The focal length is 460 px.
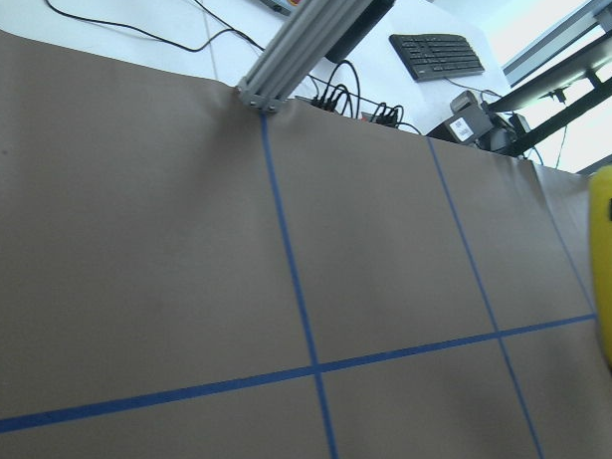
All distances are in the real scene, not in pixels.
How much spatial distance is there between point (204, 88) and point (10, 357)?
40.1cm

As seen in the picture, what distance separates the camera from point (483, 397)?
686 millimetres

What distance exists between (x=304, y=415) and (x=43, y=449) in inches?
9.86

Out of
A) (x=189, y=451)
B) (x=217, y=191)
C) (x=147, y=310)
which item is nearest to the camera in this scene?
(x=189, y=451)

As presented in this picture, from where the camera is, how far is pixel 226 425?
450 millimetres

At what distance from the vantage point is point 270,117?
0.674m

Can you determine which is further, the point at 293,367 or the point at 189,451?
the point at 293,367

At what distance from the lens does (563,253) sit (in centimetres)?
105.9

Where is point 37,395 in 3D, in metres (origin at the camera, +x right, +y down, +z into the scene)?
(-0.217, 0.135, 0.372)

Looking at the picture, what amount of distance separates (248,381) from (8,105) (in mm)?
370

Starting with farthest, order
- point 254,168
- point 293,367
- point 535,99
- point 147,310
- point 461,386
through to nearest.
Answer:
point 535,99 > point 461,386 > point 254,168 > point 293,367 > point 147,310

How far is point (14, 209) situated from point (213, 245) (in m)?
0.196

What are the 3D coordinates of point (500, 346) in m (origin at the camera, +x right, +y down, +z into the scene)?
(0.322, 0.195, 0.765)

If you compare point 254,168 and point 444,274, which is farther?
point 444,274

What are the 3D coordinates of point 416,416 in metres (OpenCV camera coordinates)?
(0.143, 0.242, 0.595)

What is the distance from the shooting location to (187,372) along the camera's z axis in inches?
17.70

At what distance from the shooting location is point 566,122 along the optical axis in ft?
3.994

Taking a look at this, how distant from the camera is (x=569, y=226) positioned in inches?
45.09

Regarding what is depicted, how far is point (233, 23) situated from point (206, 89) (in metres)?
0.338

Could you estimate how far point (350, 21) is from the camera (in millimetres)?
558

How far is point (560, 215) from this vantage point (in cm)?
114.2

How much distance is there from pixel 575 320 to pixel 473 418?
451 millimetres

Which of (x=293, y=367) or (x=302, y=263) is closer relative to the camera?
(x=293, y=367)
